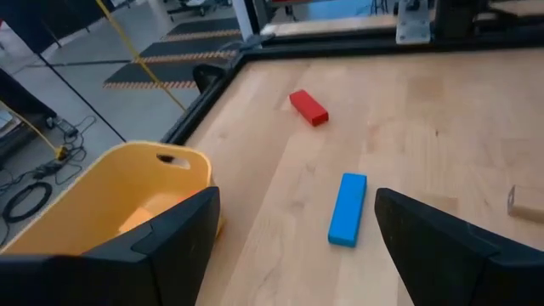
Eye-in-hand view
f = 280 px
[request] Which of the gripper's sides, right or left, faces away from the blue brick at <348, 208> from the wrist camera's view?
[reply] left
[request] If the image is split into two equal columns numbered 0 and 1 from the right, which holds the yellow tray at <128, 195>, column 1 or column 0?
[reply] column 1
